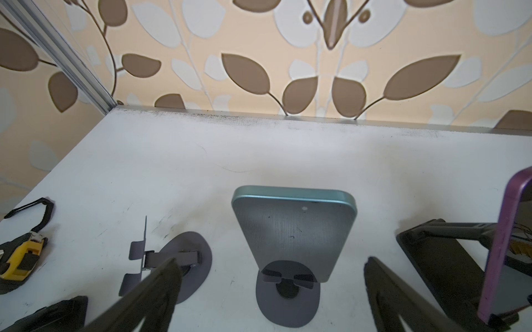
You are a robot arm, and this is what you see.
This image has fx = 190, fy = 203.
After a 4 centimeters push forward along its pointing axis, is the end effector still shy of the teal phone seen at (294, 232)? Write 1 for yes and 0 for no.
0
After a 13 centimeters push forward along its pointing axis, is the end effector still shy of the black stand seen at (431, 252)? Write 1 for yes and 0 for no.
0
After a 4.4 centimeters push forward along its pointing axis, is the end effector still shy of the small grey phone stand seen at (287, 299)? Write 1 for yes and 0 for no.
1
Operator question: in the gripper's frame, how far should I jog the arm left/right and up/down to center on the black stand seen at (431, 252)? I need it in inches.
Right: 8 inches, then down: 5 inches.
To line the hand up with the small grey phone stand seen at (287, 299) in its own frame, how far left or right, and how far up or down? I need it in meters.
Right: 0.02 meters, then down: 0.16 meters.
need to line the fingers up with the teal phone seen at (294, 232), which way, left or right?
Right.
